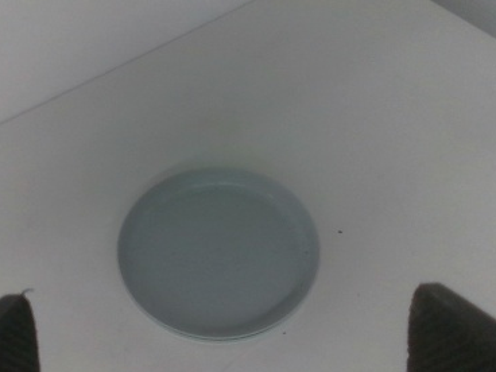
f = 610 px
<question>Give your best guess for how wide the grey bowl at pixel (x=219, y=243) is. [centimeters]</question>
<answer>19.0 centimeters wide.</answer>
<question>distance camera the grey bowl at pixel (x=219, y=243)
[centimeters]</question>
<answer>I'd estimate 59.8 centimeters.</answer>
